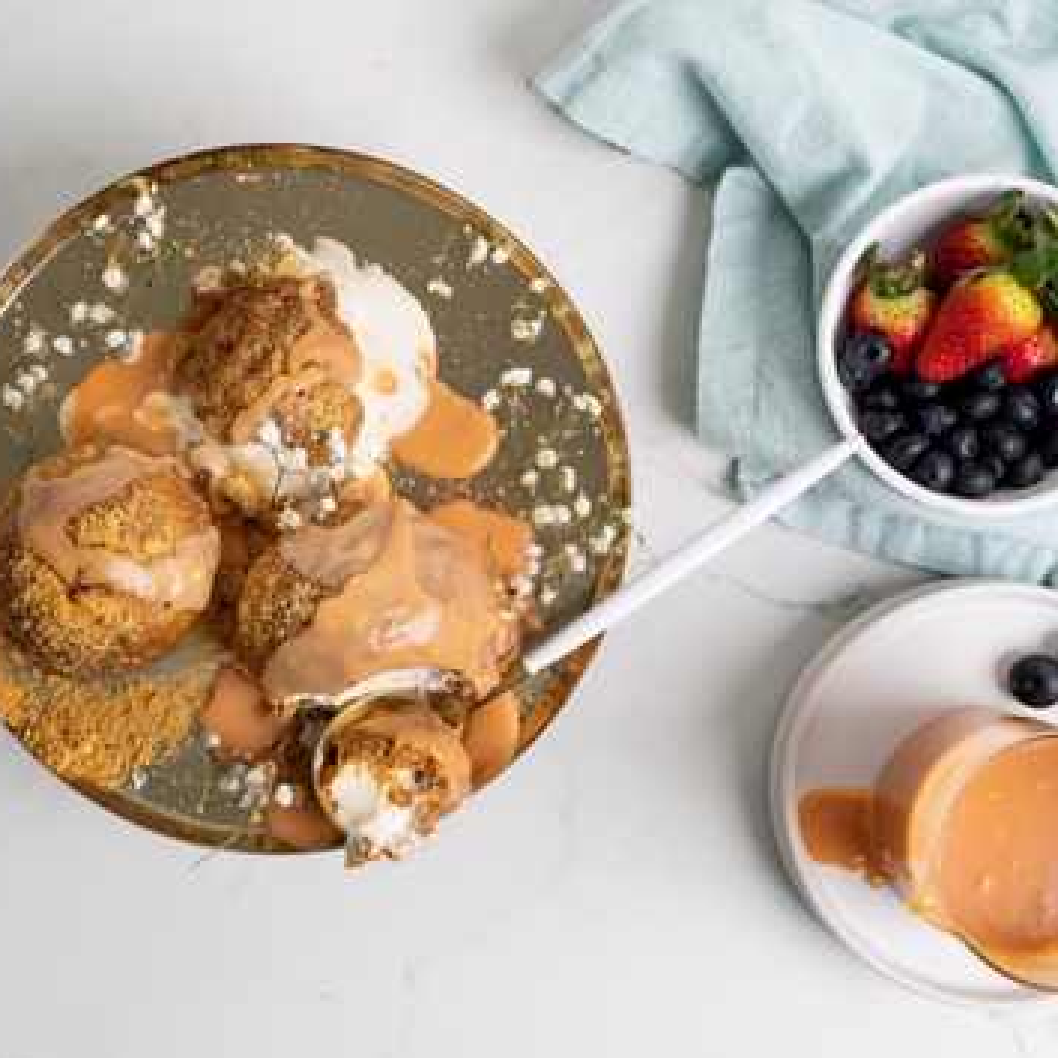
### Of the white saucer at (913, 691) and the dessert ball with coating at (366, 608), which is a longer way from the camera?
the white saucer

### Looking at this picture, how long is the dessert ball with coating at (366, 608)?
2.7 in

### Depth to the gold plate at (243, 231), please.
14.6 in

